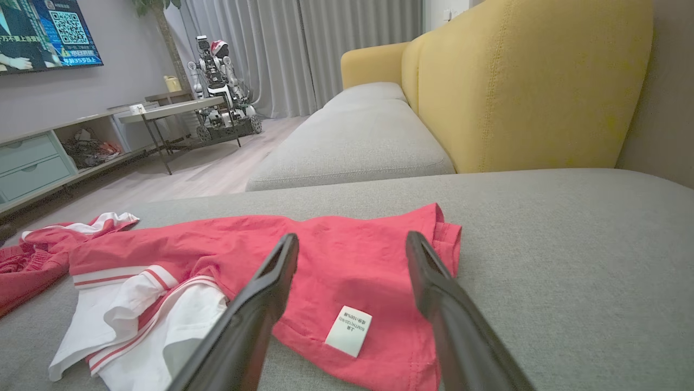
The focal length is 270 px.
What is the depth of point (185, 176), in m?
1.962
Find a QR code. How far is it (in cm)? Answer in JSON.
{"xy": [72, 23], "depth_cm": 201.6}
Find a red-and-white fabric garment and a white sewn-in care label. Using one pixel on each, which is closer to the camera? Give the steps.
Red-and-white fabric garment: at (347, 256), depth ≈ 24.7 cm
White sewn-in care label: at (348, 330), depth ≈ 20.0 cm
Comparison: 20.0 < 24.7
Closer: white sewn-in care label
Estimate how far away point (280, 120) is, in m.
3.656
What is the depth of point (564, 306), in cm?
20.7
